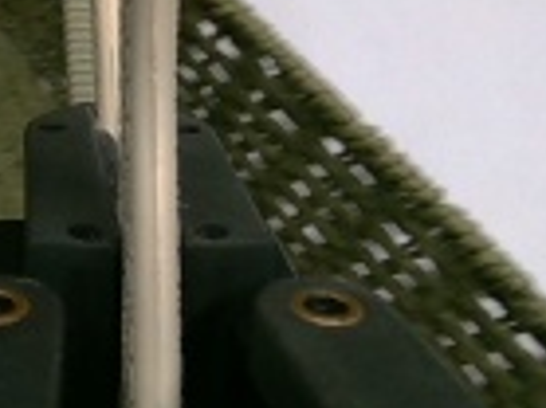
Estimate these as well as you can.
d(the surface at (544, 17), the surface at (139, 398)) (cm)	37.5
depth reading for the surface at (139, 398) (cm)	7.8
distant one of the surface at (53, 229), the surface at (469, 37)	surface at (469, 37)
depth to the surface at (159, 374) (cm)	7.8
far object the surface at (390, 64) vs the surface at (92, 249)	surface at (390, 64)
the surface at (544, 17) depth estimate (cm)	41.6
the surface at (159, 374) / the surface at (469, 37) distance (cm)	34.6
